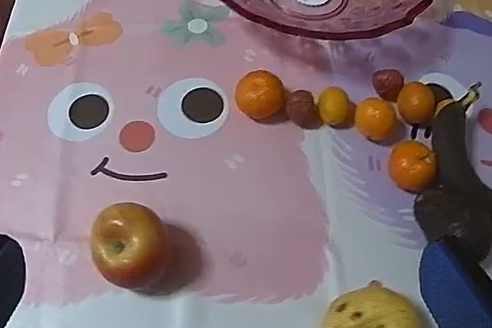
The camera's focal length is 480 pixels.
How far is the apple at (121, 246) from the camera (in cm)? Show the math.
Physical span ~ 5.8 cm
Endpoints: (91, 250), (168, 241)
Span in pixels = sqrt((168 - 91)**2 + (250 - 241)**2) = 78 px
Distance from the camera = focal length * physical span / span in pixels = 480 * 5.8 / 78 = 35.7 cm
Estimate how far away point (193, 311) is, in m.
0.352
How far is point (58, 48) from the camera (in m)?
0.501
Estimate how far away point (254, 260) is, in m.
0.375
